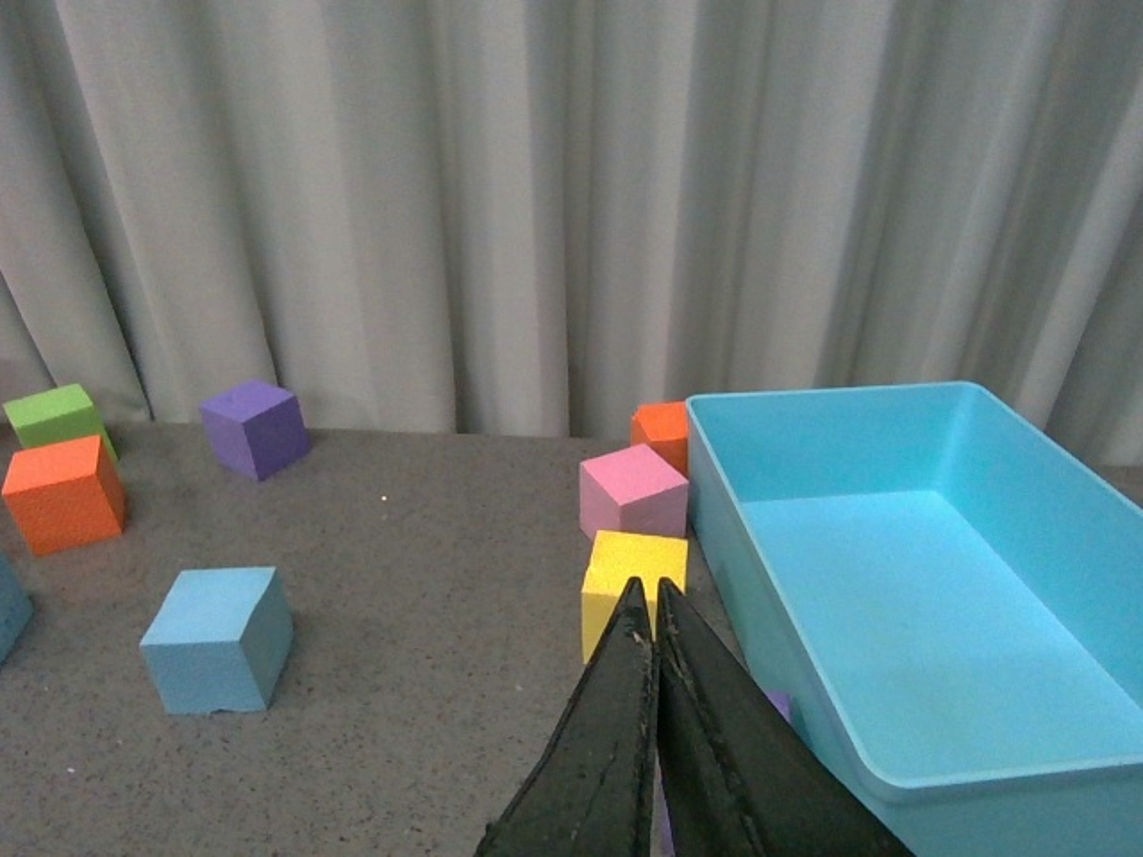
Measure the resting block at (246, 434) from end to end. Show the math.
Actual size ≈ 8.0 cm
Edge pixels: (215, 449), (299, 409)
Size in pixels = √((299 - 215)² + (449 - 409)²) = 93 px
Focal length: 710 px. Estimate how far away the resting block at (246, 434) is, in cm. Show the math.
Depth = focal length × actual size / size in pixels = 710 × 8.0 / 93 = 61.1 cm
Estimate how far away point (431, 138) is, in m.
0.573
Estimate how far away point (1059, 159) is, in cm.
57.6
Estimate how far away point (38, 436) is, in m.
0.597
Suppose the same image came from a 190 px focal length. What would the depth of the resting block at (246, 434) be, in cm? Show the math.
Depth = focal length × actual size / size in pixels = 190 × 8.0 / 93 = 16.3 cm
